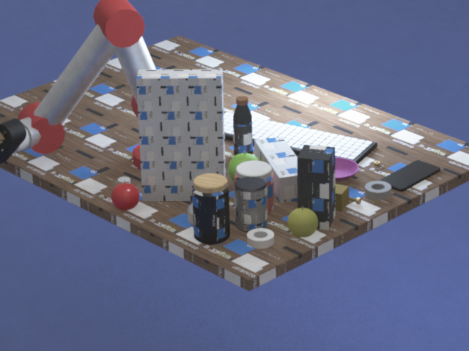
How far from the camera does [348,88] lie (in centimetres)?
697.6

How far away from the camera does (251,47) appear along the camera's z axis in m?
7.390

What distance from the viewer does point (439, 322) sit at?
17.458 feet

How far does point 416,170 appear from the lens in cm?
416.8

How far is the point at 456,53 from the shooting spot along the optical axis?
727.8cm

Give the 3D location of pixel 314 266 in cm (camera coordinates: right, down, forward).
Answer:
(26.2, 29.8, 565.8)

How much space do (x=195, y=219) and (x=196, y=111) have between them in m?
0.266

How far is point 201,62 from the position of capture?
4.836 m

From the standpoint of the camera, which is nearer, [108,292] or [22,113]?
[22,113]

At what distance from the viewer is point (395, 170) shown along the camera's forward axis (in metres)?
4.189

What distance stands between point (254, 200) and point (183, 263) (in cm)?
184.4

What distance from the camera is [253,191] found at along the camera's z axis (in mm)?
3869

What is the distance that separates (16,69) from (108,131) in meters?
2.883

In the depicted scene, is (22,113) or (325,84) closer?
(22,113)

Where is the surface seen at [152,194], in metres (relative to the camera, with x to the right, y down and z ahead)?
(-0.192, 0.046, 4.064)

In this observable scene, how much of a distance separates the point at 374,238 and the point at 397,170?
167.2 centimetres
